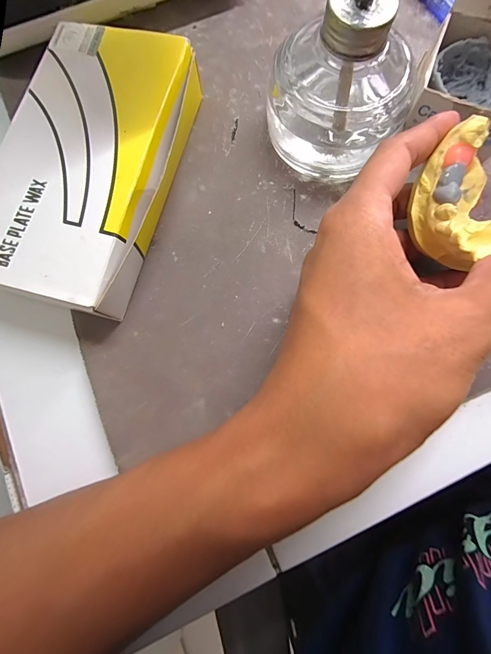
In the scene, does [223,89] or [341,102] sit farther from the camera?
[223,89]

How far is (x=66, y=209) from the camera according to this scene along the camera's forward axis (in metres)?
0.147

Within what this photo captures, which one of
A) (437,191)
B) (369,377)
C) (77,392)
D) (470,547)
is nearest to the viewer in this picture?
(369,377)

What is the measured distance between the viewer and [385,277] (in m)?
0.096

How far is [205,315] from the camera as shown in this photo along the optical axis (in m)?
0.169

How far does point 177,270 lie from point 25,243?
7.0cm

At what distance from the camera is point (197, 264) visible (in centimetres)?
17.3

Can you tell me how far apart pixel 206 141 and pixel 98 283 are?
0.113 m

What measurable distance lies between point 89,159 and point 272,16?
6.56 inches

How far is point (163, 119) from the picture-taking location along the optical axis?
151mm

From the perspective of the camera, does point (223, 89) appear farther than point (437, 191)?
Yes

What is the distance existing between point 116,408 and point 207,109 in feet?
0.608

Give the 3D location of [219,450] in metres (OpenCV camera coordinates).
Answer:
(-0.008, 0.037, 0.097)

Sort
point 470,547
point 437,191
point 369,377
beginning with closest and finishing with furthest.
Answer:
point 369,377 < point 437,191 < point 470,547

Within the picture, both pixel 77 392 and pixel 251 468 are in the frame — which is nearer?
pixel 251 468

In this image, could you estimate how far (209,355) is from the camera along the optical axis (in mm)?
167

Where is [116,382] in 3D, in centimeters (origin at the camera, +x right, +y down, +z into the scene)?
(-6.6, 2.8, 16.3)

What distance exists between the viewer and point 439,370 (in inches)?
3.30

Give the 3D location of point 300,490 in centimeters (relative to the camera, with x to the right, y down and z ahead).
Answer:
(1.5, 4.3, 8.4)

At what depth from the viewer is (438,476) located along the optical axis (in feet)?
0.516

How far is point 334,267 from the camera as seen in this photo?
0.333 feet

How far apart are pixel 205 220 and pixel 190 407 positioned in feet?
0.344

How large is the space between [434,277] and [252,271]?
3.69 inches
